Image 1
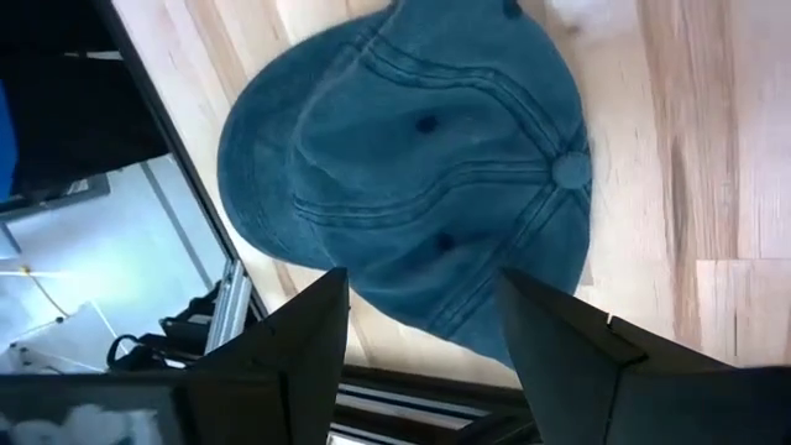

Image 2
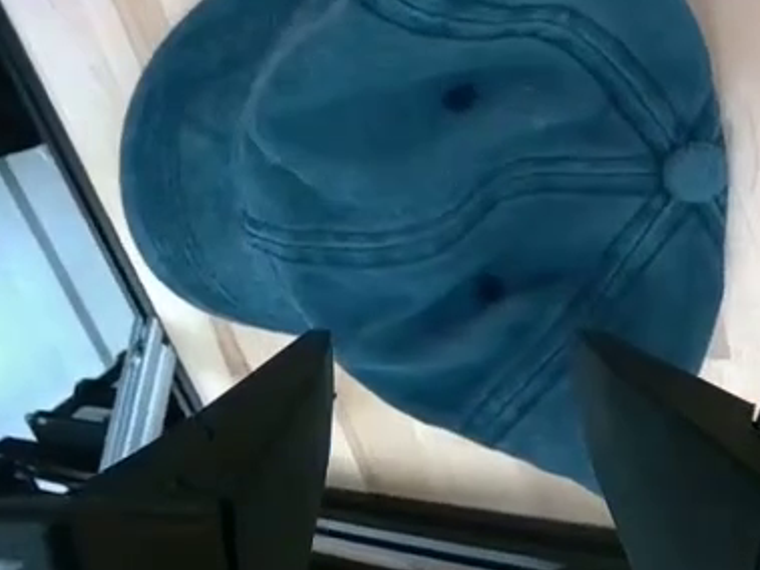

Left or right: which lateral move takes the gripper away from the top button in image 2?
left
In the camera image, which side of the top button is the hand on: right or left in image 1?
left
